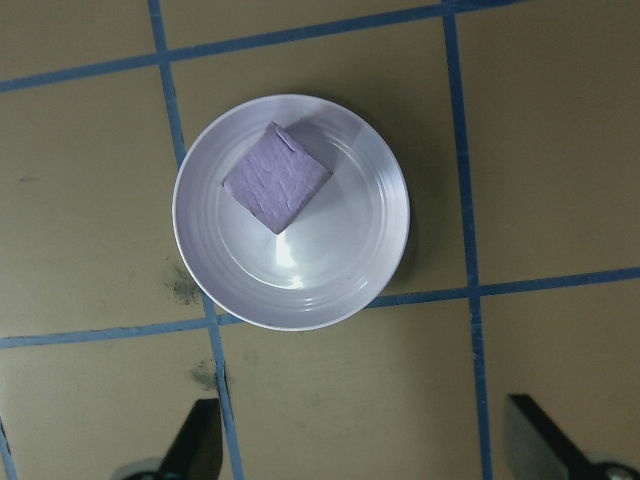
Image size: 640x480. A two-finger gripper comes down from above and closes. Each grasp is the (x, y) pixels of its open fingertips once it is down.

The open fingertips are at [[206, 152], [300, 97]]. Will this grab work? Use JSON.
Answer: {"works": false, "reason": "slips"}

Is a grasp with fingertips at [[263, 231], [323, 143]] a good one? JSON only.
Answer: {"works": true}

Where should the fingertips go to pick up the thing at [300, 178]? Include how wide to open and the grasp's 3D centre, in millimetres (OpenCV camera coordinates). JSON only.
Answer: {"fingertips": [[243, 143], [319, 212]], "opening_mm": 83, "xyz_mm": [-36, -48, 377]}

